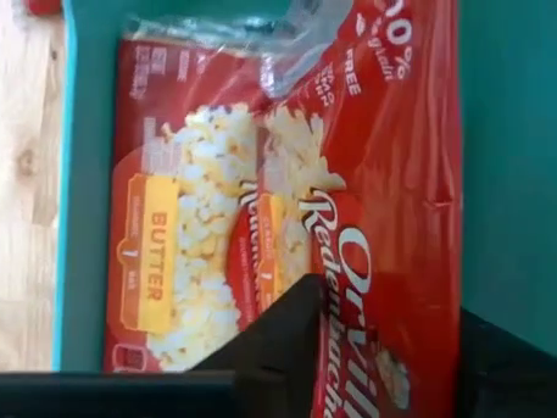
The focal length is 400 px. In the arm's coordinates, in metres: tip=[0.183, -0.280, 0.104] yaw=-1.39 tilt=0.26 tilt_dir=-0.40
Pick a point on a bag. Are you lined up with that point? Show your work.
Bag: pixel (374, 183)
Spot straight below the gripper: (352, 292)
Gap right in the picture ≈ -0.004 m
Gap up in the picture ≈ 0.030 m
Picture right, in the arm's axes = (cos(yaw), sin(yaw)) = (cos(-1.39), sin(-1.39)) = (0.180, -0.984)
Picture up, in the arm's axes = (-sin(yaw), cos(yaw)) = (0.984, 0.180)
Move = gap right × picture right + gap up × picture up = -0.004 × (0.180, -0.984) + 0.030 × (0.984, 0.180) = (0.029, 0.009) m
Goal = tip + move = (0.183, -0.280) + (0.029, 0.009) = (0.212, -0.271) m
Length of the move = √(0.029² + 0.009²) = 0.030 m
Lined up (within 0.02 m)? 0.030 ≥ 0.02, so no
